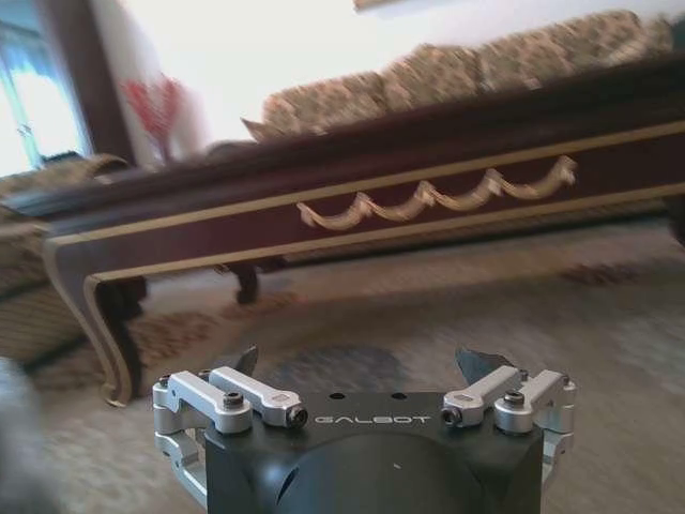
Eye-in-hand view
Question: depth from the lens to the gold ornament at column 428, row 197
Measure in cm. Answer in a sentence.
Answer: Measured from the camera, the gold ornament at column 428, row 197 is 71.3 cm away.

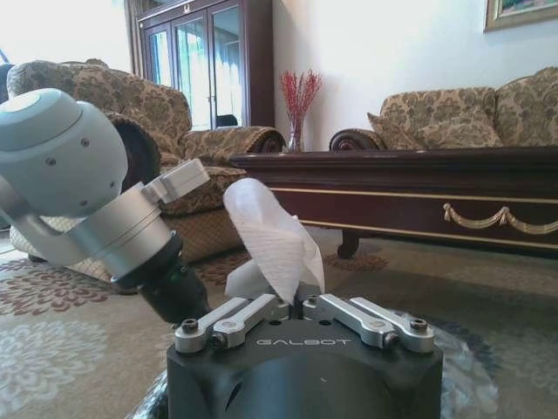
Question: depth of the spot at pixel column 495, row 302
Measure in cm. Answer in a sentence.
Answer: Measured from the camera, the spot at pixel column 495, row 302 is 115.0 cm away.

